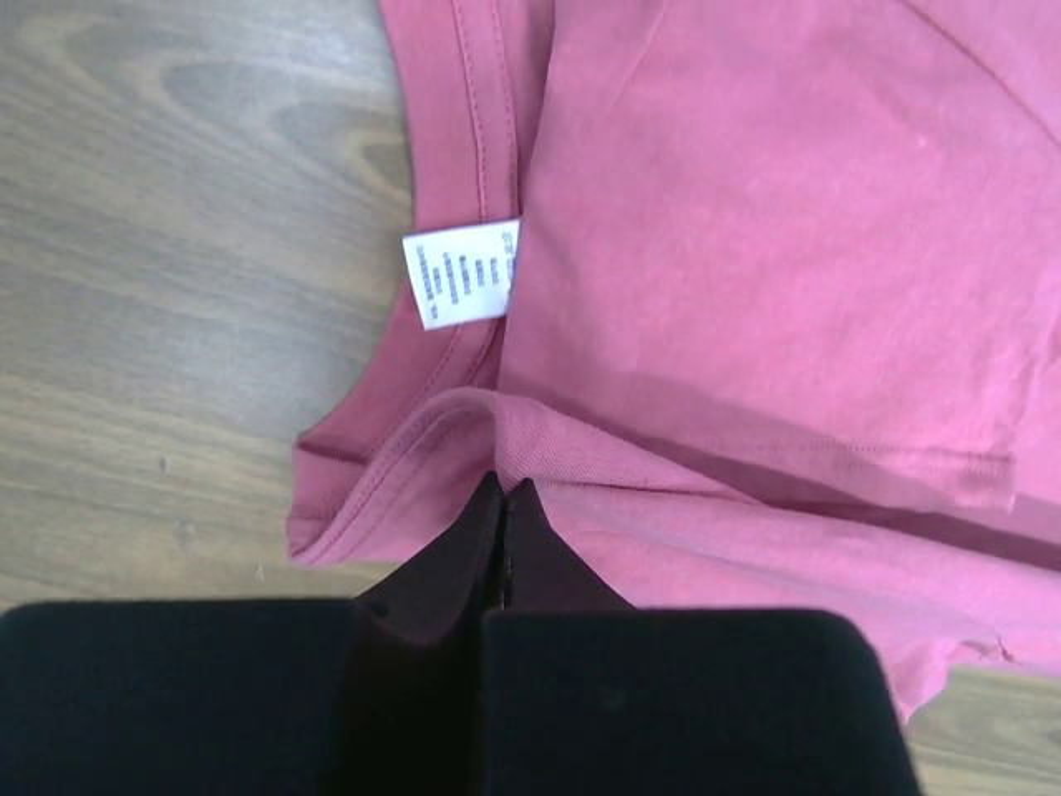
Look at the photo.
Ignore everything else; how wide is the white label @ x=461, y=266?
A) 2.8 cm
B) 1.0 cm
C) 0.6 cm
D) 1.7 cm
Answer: A) 2.8 cm
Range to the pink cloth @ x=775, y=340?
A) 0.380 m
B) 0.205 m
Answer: B) 0.205 m
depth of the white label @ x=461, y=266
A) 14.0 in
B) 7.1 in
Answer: B) 7.1 in
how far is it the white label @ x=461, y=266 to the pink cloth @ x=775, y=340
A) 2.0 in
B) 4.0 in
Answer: B) 4.0 in
